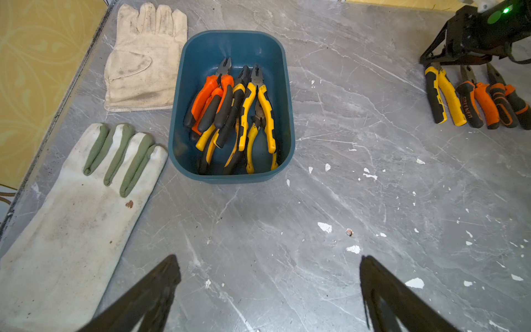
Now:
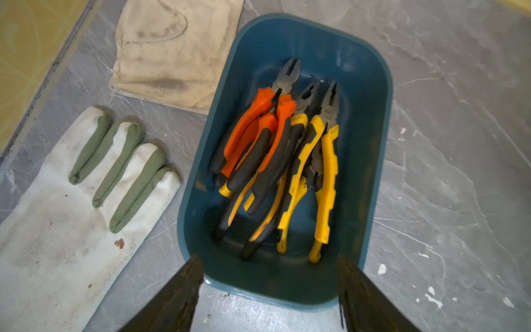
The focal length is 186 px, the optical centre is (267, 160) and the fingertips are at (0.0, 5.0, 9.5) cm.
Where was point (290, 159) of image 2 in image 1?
[238, 110]
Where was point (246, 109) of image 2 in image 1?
[201, 89]
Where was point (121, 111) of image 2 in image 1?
[115, 122]
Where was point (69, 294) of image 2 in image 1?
[94, 255]
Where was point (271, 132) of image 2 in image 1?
[220, 96]
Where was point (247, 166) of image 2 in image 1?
[208, 114]
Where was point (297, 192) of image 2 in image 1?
[251, 131]
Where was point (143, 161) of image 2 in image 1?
[138, 144]
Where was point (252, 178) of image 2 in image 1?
[214, 120]
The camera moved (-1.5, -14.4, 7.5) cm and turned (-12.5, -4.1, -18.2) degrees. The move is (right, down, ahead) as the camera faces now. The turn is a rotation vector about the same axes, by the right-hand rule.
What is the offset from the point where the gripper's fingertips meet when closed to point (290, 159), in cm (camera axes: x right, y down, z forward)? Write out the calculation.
Same point in image 1: (238, 110)
Lens distortion: small
Without the rotation = (238, 110) rotated by (12.5, 4.1, 18.2) degrees = (275, 59)
Disparity in y = 59 - 159 = -100 px
Pixels from centre = 59 - 160 = -101 px
Depth = (focal length * move down - pixels from centre * move ahead) / disparity = (186 * (-14.4) - (-101) * 7.5) / (-100) = (-2678.4 - (-757.5)) / (-100) = -1920.9 / (-100) = 19.2 cm
Right of the camera = (x - centre x) * depth / focal length = (290 - 267) * 19.2 / 186 = 2.4 cm
Down from the camera = (y - centre y) * depth / focal length = (159 - 160) * 19.2 / 186 = -0.1 cm
Offset = (right, down, depth) - fingertips = (2.4, -0.1, 19.2) - (0.0, 5.0, 9.5) = (2.4, -5.1, 9.7) cm
Between the fingers? no
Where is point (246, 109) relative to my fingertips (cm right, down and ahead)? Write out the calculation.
Same point in image 1: (201, 89)
Lens distortion: small
Without the rotation = (201, 89) rotated by (12.5, 4.1, 18.2) degrees = (243, 22)
Disparity in y = 22 - 109 = -87 px
Pixels from centre = 22 - 160 = -138 px
Depth = (focal length * move down - pixels from centre * move ahead) / disparity = (186 * (-14.4) - (-138) * 7.5) / (-87) = (-2678.4 - (-1035)) / (-87) = -1643.4 / (-87) = 18.9 cm
Right of the camera: about -2.1 cm
Down from the camera: about -4.8 cm
Offset = (right, down, depth) - fingertips = (-2.1, -4.8, 18.9) - (0.0, 5.0, 9.5) = (-2.1, -9.8, 9.4) cm
Between the fingers? no
